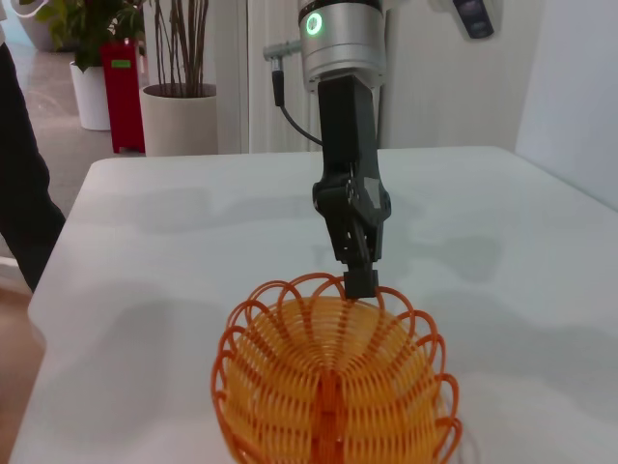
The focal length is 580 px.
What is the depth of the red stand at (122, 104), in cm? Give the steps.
True span ≈ 53.5 cm
Endpoints: (118, 44), (126, 147)
Span in the image = sqrt((126 - 118)^2 + (147 - 44)^2) = 103 px
Distance from the camera = focal length * true span / span in the image = 580 * 53.5 / 103 = 301.3 cm
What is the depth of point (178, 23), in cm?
221.5
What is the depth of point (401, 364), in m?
0.36
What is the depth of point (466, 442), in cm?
33.3
